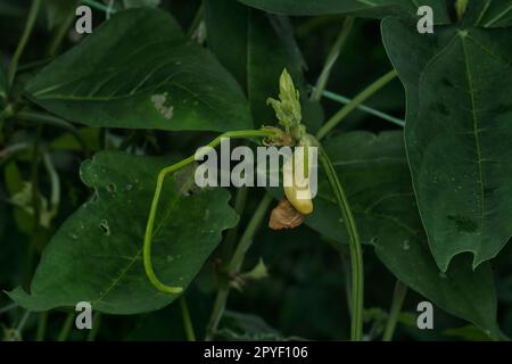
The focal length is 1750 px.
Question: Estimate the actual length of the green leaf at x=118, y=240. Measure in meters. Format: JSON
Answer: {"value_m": 0.103}

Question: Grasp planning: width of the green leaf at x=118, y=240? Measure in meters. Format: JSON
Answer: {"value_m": 0.072}

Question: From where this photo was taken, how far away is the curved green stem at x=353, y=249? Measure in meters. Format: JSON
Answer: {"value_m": 0.740}

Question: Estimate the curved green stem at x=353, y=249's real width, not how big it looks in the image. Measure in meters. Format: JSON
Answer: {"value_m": 0.004}

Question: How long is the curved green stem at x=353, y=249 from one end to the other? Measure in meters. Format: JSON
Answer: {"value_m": 0.082}

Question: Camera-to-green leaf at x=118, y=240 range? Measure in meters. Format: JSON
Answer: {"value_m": 0.774}

